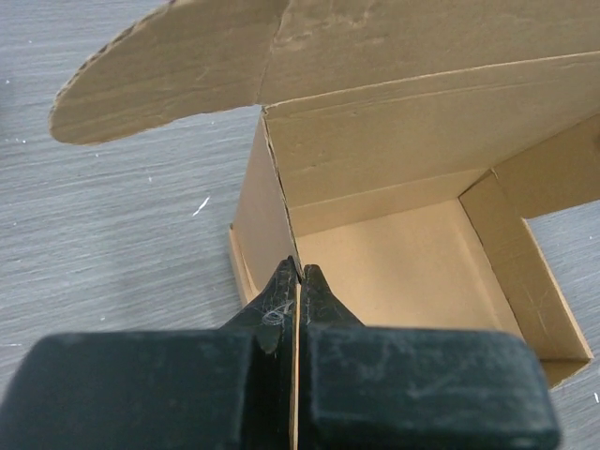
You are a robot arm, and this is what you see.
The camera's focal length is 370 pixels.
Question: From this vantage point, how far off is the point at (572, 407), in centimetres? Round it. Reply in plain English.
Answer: The range from the camera to the point at (572, 407) is 34 centimetres.

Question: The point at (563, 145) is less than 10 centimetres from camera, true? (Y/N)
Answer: N.

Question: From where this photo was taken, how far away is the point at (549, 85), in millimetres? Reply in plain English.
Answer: Along the camera's viewing axis, the point at (549, 85) is 183 millimetres out.

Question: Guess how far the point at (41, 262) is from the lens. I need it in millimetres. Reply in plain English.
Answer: The distance from the camera to the point at (41, 262) is 306 millimetres.

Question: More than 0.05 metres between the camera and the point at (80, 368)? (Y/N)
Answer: N.

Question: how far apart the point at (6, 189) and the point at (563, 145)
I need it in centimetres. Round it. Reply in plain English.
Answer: From the point at (6, 189) to the point at (563, 145) it is 46 centimetres.

